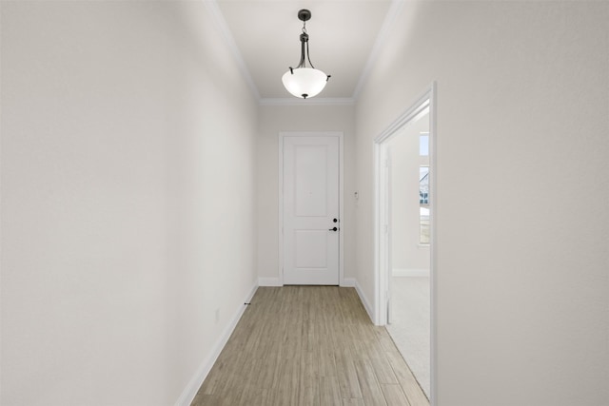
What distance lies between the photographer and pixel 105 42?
1121 mm

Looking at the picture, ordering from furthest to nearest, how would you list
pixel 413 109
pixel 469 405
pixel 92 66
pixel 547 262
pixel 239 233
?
pixel 239 233
pixel 413 109
pixel 469 405
pixel 92 66
pixel 547 262

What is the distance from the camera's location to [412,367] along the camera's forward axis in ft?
7.72

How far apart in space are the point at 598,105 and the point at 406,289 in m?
4.13

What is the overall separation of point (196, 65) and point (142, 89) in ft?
2.65

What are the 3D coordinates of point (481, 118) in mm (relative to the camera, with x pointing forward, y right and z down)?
(1222, 714, -343)

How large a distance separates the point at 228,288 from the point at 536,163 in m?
2.64

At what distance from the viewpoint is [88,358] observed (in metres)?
1.06

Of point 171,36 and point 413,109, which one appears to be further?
point 413,109

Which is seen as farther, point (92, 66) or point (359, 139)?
point (359, 139)

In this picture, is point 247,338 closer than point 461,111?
No

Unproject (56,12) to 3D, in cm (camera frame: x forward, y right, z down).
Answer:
(91, -75, -58)

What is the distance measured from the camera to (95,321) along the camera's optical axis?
1086mm

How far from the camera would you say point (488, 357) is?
1.18 meters

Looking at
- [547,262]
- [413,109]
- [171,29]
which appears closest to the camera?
[547,262]

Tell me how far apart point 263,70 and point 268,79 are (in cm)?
24

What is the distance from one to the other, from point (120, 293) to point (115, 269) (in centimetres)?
11

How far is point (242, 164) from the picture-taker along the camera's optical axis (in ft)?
11.5

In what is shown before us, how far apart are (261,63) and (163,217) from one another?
2.36 m

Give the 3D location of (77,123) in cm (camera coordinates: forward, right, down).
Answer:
(99, -75, -26)

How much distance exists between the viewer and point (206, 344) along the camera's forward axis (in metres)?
2.26

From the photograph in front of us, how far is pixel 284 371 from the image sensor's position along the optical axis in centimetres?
229

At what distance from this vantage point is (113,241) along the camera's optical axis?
1183 mm
